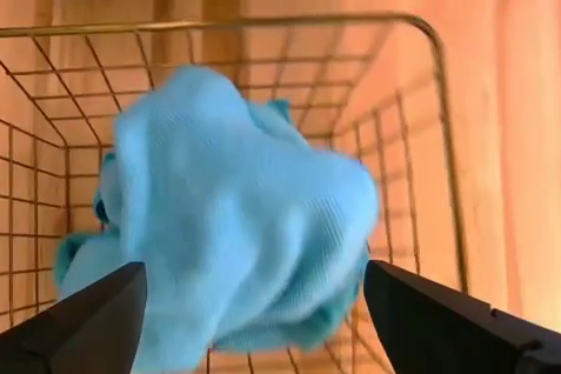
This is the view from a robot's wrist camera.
Prompt: How far is it, along the gripper's heading, from the fingertips to the top teal towel located at (235, 212)?
Response: 2.3 inches

Prompt: Work out how far left or right the top teal towel located at (235, 212) is from the claw.
Response: 0.2 inches to the left

